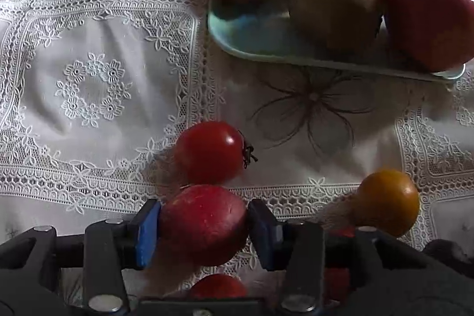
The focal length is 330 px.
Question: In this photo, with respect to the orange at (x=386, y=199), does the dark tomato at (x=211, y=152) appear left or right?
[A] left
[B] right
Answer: [A] left

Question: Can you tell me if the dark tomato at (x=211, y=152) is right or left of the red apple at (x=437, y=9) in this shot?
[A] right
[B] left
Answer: [B] left

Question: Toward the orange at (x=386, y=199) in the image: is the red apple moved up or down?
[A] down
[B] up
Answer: [A] down

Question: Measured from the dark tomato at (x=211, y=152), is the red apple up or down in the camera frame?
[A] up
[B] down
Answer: [A] up

